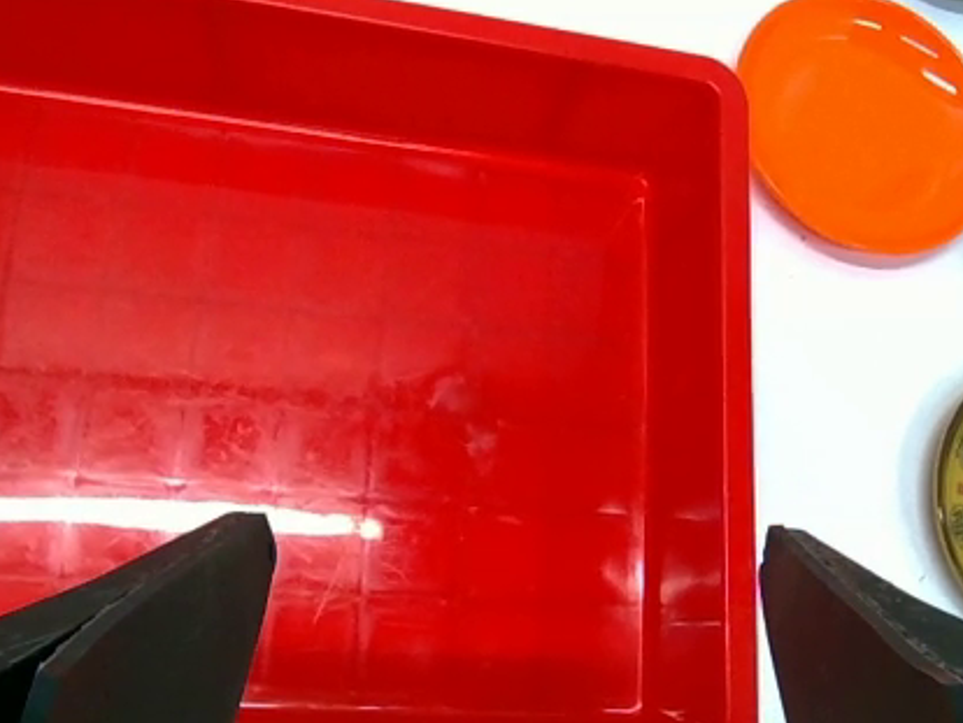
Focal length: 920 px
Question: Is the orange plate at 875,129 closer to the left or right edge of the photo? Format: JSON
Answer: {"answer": "right"}

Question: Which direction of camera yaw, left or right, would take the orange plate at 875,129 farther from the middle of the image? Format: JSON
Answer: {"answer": "left"}

